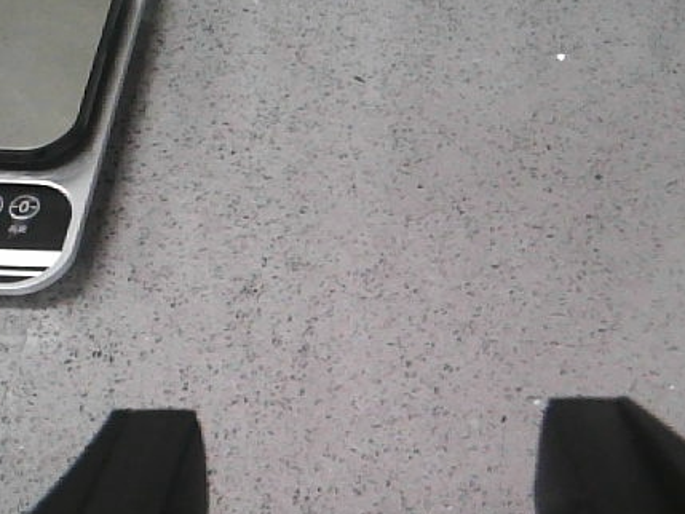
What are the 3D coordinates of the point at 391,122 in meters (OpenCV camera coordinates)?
(0.024, -0.066, 0.382)

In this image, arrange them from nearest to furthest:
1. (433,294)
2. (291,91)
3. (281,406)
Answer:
(281,406) < (433,294) < (291,91)

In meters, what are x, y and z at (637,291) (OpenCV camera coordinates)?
(0.124, 0.014, 0.330)

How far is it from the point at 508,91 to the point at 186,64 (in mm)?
164

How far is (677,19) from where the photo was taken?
1.407ft

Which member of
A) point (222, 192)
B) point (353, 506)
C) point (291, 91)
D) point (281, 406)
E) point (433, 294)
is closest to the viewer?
point (353, 506)

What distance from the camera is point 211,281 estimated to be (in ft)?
1.076

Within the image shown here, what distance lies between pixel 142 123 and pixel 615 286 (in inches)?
8.99

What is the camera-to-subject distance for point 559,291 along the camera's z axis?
32.9 centimetres

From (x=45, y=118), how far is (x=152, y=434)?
25.5 cm

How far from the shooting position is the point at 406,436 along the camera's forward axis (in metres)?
0.292

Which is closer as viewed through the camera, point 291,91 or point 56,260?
point 56,260

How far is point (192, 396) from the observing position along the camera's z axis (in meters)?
0.300

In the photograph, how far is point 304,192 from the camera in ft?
1.167

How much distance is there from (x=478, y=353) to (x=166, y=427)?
0.712ft

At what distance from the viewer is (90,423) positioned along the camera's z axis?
0.294 m

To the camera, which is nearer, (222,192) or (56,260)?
(56,260)

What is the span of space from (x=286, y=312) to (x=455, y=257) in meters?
0.077

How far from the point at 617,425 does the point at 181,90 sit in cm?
32.8

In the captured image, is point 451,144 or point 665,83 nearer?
point 451,144

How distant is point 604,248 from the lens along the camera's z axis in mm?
342

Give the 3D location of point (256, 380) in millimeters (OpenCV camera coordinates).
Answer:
(-33, 48, 304)

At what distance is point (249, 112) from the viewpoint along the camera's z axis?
0.383 metres
